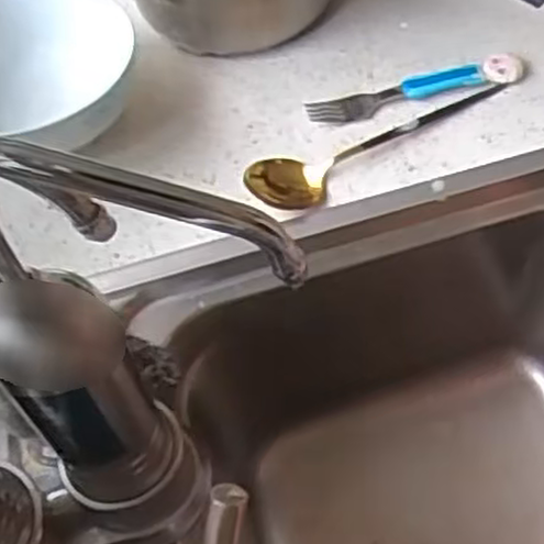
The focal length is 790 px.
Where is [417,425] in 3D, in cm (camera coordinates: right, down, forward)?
(11.7, 12.2, 63.1)

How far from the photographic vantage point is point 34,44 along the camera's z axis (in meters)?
0.570

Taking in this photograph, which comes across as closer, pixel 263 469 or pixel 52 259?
pixel 52 259

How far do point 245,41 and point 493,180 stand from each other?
21.3cm

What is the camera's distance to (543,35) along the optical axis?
56.6 cm

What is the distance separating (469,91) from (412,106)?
43 millimetres

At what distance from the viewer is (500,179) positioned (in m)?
0.497

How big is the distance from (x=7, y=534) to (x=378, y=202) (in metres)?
0.272

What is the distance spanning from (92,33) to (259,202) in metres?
0.177

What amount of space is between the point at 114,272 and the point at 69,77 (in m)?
0.164

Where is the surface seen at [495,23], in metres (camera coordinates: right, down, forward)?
(0.167, -0.187, 0.570)

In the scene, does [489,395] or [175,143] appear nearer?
[175,143]

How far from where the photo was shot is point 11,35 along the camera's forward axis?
0.565m

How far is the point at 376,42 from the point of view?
23.16 inches

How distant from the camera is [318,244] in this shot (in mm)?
496

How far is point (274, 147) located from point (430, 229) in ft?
0.403

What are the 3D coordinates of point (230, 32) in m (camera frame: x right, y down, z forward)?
(-0.029, -0.173, 0.572)

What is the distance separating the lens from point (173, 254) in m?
0.500

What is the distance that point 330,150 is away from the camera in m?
0.535

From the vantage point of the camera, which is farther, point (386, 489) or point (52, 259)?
point (386, 489)

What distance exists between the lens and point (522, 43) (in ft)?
1.855
